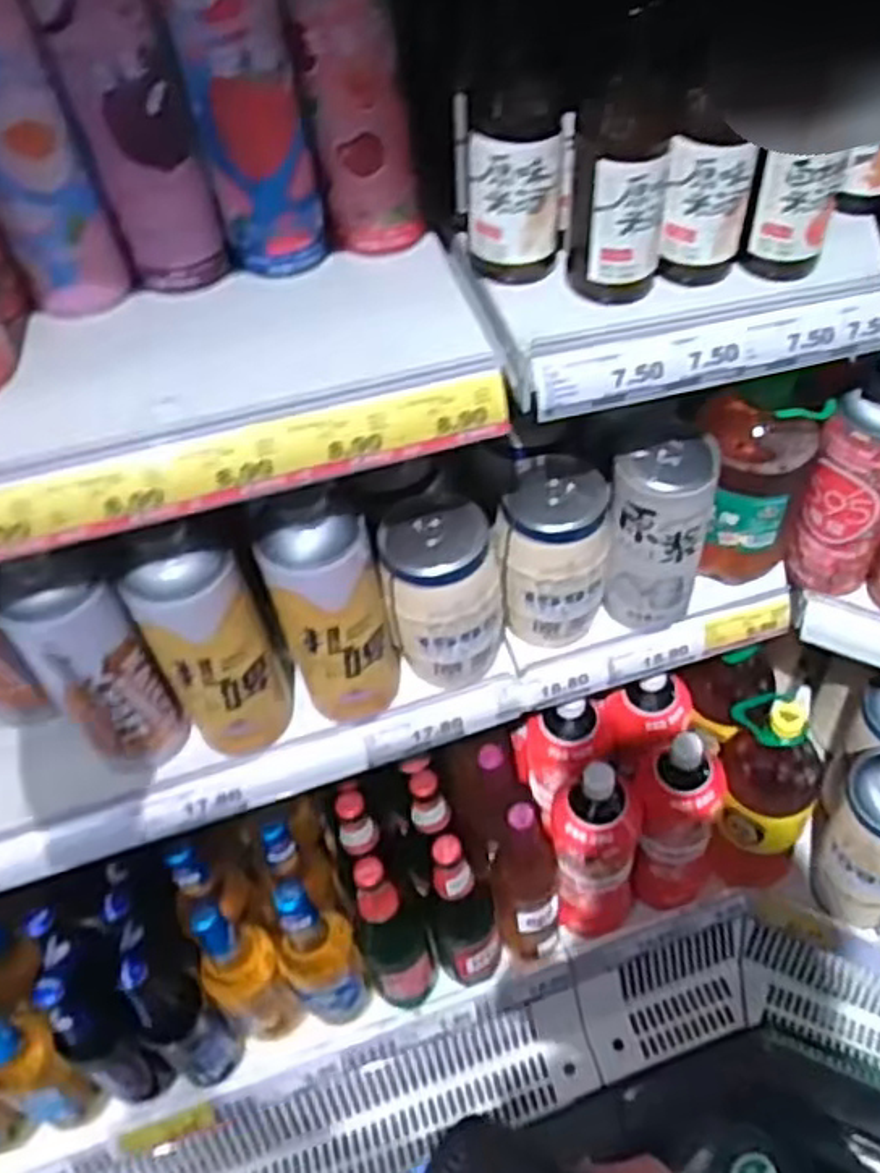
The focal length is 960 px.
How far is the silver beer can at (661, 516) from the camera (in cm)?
85.0
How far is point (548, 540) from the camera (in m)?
0.809
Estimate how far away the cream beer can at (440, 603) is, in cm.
81.9
